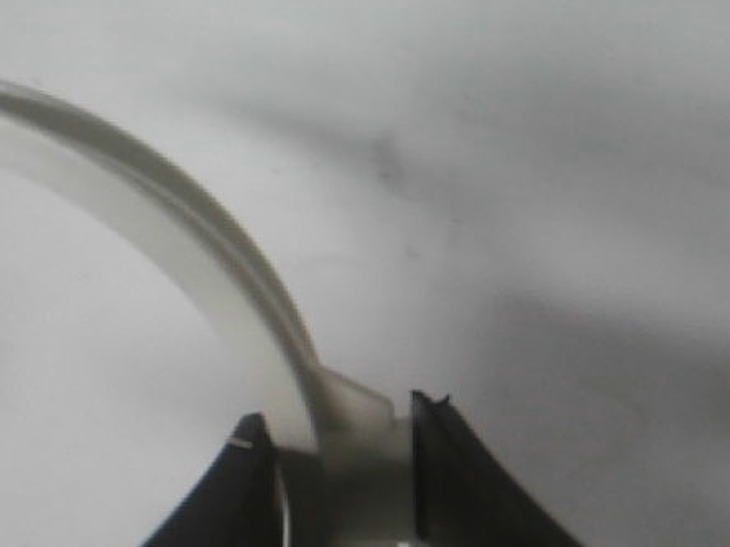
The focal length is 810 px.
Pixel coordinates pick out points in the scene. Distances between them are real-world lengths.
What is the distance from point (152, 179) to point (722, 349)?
0.529 feet

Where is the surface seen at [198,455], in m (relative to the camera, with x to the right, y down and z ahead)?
(-0.046, 0.051, 0.225)

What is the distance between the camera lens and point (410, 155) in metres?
0.206

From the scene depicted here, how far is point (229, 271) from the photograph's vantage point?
0.098 metres

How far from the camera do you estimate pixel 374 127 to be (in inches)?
8.08

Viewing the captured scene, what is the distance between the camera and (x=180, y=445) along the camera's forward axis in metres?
0.225

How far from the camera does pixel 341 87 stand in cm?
20.4

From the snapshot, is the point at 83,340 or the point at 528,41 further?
the point at 83,340

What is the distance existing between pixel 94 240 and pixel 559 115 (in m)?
0.125

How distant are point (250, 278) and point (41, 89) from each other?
13.7 cm

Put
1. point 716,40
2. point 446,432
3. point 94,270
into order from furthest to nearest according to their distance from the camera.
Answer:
point 94,270 > point 716,40 > point 446,432

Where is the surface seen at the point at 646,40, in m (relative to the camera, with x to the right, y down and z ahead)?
(0.068, -0.056, 0.197)

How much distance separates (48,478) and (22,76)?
112 mm

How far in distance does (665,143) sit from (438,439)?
129mm

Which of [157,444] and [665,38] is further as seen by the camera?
[157,444]

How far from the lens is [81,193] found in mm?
95

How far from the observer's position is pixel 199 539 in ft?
0.264

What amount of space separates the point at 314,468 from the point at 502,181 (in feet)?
0.394

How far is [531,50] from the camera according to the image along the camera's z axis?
0.653 ft

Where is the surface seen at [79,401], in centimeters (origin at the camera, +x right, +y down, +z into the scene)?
(-7.9, 3.6, 22.4)

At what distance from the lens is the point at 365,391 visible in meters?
0.109

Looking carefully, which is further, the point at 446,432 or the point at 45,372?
the point at 45,372

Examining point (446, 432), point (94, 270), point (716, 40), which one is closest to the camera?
point (446, 432)
